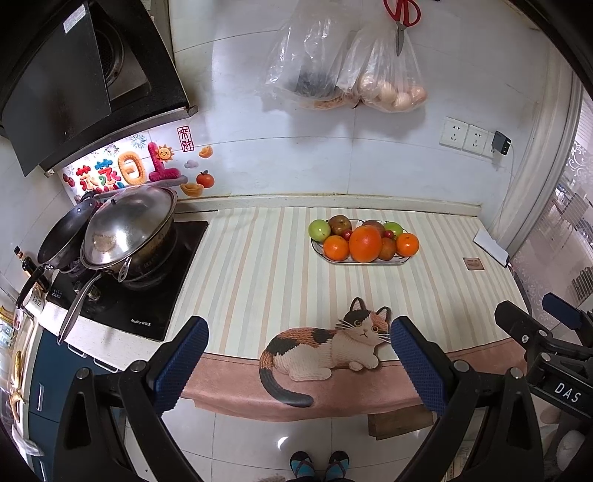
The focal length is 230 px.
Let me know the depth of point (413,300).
47.9 centimetres
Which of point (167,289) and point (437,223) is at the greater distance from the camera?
Point (437,223)
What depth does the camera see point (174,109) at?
40.4 centimetres
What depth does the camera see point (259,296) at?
50.7 centimetres
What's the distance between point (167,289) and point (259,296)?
25.3 centimetres
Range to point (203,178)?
65.2 centimetres
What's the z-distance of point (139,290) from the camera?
50.6 centimetres
